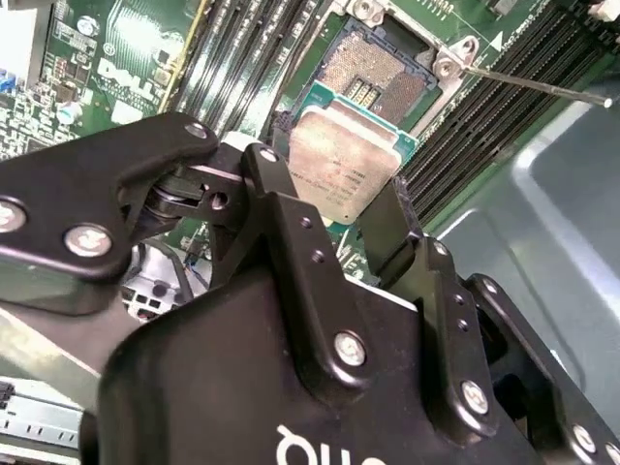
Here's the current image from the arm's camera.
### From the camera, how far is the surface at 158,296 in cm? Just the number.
29.4

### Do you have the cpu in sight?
Yes.

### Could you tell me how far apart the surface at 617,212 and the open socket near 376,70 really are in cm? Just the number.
11.8

